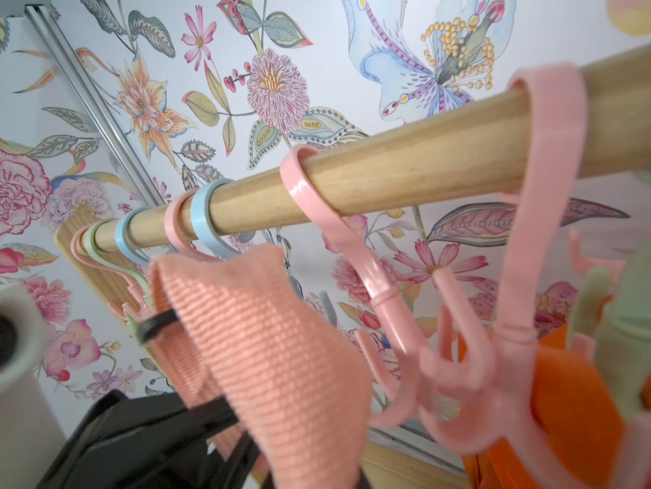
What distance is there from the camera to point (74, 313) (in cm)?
54.7

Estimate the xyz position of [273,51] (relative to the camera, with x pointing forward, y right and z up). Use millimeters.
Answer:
(314, -62, 213)

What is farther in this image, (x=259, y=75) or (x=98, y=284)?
(x=259, y=75)

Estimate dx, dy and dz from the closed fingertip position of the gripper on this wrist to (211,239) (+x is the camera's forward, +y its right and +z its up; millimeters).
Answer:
(53, -60, 50)

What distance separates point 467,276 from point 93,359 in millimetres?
735

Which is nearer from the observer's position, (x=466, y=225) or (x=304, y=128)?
(x=466, y=225)

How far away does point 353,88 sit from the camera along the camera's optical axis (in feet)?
0.952

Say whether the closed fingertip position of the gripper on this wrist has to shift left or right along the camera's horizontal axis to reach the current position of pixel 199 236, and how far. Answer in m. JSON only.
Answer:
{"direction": "left", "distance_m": 0.068}

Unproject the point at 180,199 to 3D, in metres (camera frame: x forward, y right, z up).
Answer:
(0.167, -0.091, 0.027)

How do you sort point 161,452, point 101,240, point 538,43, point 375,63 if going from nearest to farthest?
point 161,452
point 538,43
point 101,240
point 375,63

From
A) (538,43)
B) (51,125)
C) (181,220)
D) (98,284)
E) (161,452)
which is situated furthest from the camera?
(51,125)

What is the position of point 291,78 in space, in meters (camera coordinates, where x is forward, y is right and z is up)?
(0.320, -0.041, 0.186)

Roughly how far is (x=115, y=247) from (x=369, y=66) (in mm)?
292

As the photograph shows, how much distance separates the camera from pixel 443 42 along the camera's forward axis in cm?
23.3

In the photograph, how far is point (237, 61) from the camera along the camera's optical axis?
13.62 inches

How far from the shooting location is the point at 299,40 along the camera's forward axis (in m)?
0.292

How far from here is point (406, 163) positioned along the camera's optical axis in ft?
0.321

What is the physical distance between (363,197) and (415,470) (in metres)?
0.567

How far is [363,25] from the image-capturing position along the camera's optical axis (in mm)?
255

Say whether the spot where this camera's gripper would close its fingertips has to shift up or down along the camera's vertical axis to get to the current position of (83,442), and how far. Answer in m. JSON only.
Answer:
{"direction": "down", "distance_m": 0.030}

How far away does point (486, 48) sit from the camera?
0.731 feet

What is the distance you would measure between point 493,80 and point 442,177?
0.205 meters

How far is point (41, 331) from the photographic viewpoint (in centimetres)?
10.2

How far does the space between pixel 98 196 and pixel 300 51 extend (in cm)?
55.7

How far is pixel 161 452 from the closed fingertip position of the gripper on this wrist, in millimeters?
66

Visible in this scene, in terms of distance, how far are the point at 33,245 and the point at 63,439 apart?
1.958ft

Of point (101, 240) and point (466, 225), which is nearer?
point (101, 240)
